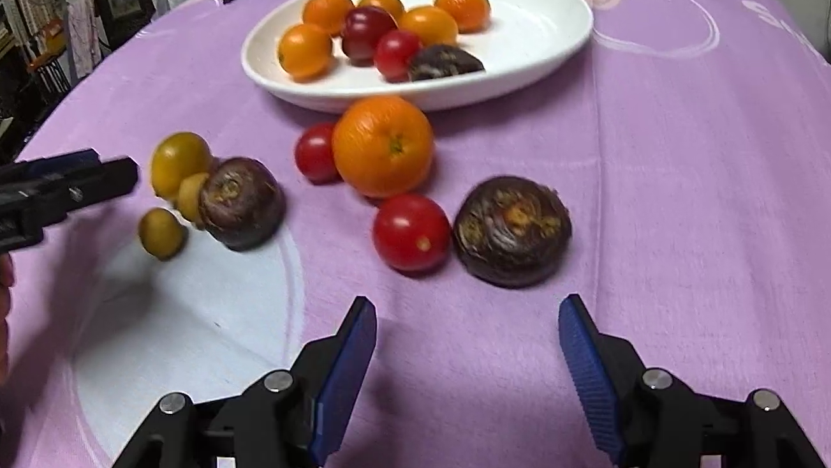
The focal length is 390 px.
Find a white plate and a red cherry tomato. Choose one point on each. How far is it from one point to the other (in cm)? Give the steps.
White plate: at (540, 22), depth ≈ 28.0 cm
Red cherry tomato: at (409, 226), depth ≈ 13.9 cm
Gap across the image ≈ 16.9 cm
Depth gap = 28.0 - 13.9 = 14.1 cm
Straight-line distance = sqrt(gap across the image^2 + depth gap^2) = sqrt(16.9^2 + 14.1^2) = 22.0 cm
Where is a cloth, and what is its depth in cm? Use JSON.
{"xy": [753, 238], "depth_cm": 14.6}
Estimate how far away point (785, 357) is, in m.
0.11
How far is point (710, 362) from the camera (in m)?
0.12
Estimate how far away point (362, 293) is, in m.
0.15
